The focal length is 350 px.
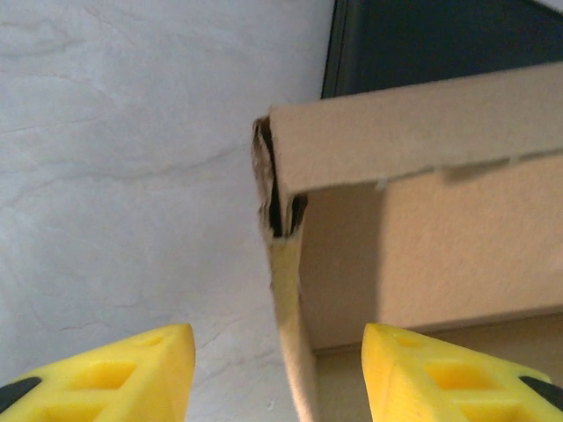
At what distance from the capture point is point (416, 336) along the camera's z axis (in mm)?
81

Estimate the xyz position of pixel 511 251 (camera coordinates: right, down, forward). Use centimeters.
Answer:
(9.4, 1.6, 13.6)

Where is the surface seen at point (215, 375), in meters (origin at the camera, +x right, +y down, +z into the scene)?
(-0.053, 0.140, 0.295)

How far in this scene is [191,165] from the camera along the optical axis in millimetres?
306

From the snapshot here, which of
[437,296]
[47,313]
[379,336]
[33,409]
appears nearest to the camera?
[33,409]

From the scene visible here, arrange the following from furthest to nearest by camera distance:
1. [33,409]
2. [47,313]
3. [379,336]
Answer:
[47,313] > [379,336] > [33,409]

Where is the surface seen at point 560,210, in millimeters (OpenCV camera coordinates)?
(102, -1, 123)

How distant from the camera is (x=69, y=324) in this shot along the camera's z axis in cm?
26.6

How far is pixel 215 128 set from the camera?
31.6cm

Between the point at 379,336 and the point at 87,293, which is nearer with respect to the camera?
the point at 379,336

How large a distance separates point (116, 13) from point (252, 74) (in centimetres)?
12.9

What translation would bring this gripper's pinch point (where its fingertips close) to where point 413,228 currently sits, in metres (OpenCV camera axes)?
(0.048, -0.029, 0.031)

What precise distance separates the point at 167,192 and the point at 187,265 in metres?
0.065

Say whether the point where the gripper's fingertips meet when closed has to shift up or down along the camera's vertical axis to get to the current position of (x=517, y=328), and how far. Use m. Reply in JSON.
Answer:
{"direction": "down", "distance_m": 0.022}

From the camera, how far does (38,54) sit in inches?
10.95

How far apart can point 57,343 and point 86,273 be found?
2.18 inches

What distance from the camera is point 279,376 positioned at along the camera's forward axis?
12.23 inches

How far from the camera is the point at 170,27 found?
1.026 feet

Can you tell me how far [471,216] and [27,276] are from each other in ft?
0.978

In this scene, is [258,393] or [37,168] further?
[258,393]

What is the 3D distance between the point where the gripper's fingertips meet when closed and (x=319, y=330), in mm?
75

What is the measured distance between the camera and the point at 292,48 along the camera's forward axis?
0.347 m

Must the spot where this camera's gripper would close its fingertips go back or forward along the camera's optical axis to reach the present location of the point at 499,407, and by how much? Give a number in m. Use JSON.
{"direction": "back", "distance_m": 0.034}

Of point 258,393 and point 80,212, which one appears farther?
point 258,393

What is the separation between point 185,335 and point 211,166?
24.0cm

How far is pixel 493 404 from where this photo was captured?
0.059 metres

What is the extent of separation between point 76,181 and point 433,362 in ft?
0.949
